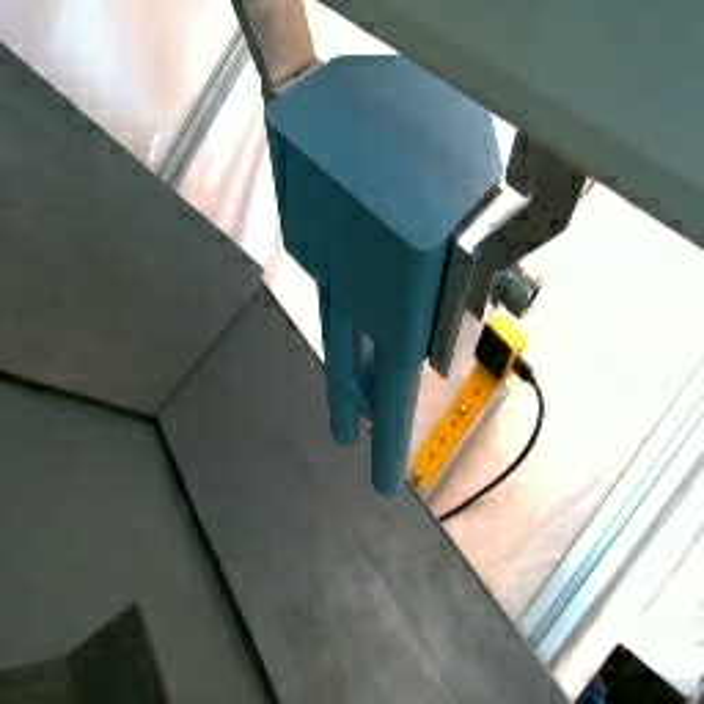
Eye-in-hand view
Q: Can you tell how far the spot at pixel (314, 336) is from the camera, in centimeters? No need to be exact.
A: That's 70 centimeters.
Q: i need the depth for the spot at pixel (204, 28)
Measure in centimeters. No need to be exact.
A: The spot at pixel (204, 28) sits about 100 centimeters away.
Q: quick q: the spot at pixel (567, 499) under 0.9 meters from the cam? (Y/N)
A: Y
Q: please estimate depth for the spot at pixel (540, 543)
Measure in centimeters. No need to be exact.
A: It's about 49 centimeters away.
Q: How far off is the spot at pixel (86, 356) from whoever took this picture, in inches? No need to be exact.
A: Looks like 16 inches.
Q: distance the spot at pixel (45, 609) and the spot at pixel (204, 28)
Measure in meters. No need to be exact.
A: Close to 1.02 meters.
